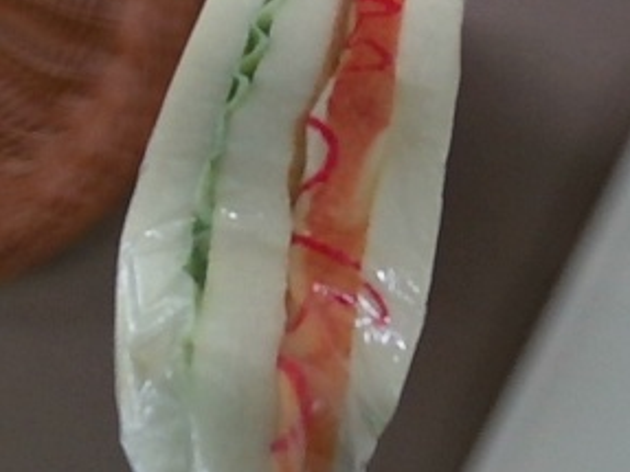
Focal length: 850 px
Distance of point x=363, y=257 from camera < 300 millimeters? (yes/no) yes
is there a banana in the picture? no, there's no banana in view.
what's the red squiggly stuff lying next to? it's next to the orange filling, between the pale layers.
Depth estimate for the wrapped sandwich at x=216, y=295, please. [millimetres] Roughly 115 millimeters.
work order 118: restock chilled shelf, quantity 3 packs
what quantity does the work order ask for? it asks for 3 packs.
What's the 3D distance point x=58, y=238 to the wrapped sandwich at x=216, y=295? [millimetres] Roughly 235 millimeters.
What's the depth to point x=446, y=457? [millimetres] Maybe 380 millimeters.
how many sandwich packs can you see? just one
